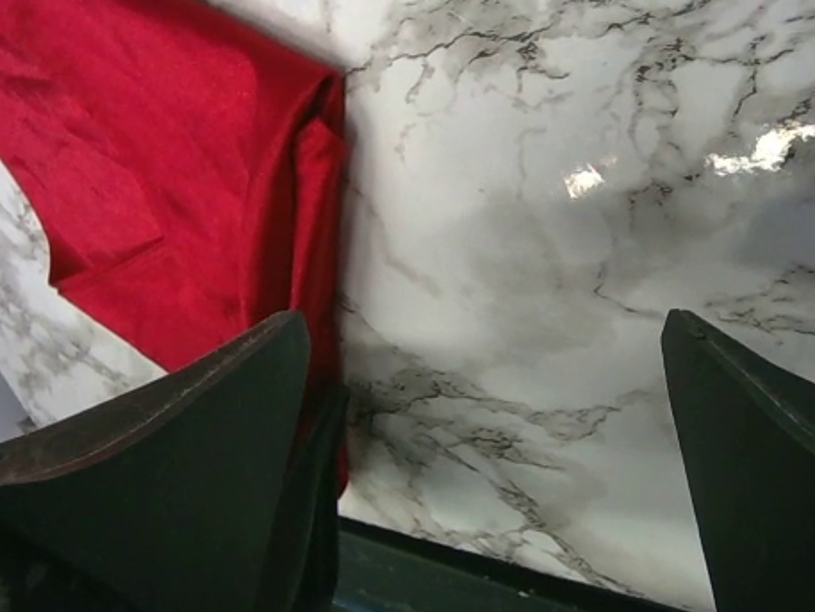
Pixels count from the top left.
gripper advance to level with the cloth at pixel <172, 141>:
5.0 inches.
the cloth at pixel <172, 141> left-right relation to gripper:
Left.
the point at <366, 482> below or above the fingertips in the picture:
Below.
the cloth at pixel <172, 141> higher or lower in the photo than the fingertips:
Higher.
